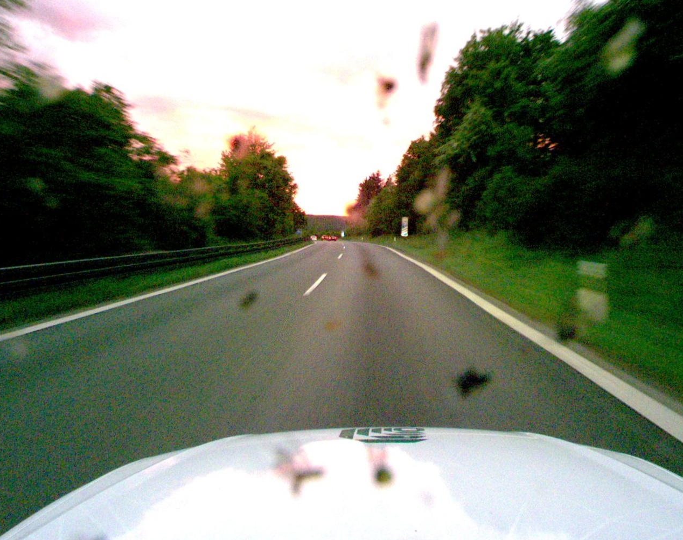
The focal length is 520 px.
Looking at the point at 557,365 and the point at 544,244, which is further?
the point at 544,244

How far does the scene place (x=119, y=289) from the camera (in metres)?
13.4

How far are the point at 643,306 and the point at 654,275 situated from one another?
25.9 inches

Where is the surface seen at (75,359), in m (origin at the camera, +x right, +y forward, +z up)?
(-3.30, 6.86, -1.08)

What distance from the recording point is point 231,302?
11.9 meters

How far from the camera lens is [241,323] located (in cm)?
917

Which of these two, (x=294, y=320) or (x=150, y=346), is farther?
(x=294, y=320)

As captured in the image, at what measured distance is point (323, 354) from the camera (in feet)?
21.7

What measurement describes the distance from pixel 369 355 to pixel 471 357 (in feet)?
4.03

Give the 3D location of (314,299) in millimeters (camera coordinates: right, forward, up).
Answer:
(-598, 12040, -653)

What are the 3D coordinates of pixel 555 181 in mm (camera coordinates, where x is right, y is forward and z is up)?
(7718, 18153, 3135)

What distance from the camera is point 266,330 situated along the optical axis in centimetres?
847

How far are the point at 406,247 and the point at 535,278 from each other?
96.2 ft

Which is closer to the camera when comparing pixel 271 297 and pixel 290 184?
pixel 271 297

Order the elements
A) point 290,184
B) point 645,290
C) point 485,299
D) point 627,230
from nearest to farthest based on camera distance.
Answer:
point 645,290, point 485,299, point 627,230, point 290,184

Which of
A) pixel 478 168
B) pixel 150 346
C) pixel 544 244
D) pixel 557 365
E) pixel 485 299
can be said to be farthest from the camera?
pixel 478 168

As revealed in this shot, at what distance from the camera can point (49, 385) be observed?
5705 millimetres

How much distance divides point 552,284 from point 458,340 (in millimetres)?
4061

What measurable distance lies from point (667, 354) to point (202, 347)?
5.65m

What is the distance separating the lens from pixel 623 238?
13273 millimetres

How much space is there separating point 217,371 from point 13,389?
1953 millimetres

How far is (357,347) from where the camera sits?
693cm

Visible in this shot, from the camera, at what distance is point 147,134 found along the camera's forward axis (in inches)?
1197
